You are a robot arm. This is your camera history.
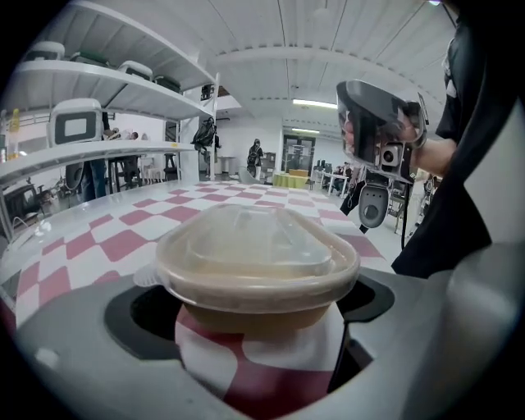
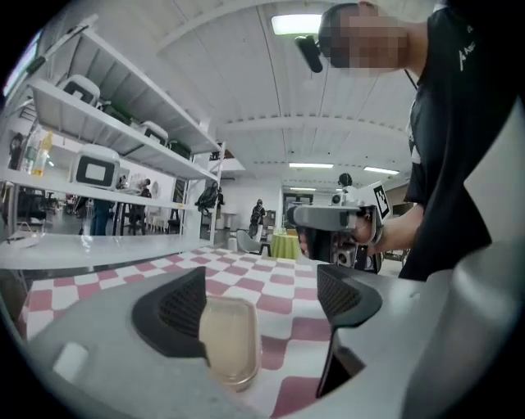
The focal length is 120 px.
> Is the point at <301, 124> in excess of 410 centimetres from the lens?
No.
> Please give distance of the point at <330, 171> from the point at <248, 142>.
Approximately 343 centimetres.
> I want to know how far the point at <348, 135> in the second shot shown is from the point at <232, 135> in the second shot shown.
Approximately 288 centimetres.
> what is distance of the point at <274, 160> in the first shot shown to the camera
Approximately 496 centimetres.
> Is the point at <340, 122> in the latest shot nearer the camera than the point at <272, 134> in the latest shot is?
Yes.
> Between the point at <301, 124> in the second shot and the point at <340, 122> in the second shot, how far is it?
Approximately 81 centimetres.
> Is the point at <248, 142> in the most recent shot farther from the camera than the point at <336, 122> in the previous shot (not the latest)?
No.
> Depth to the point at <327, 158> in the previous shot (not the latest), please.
Approximately 506 centimetres.
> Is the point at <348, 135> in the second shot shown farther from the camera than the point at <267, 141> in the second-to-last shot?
No.
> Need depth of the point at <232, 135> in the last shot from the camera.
Approximately 290 centimetres.
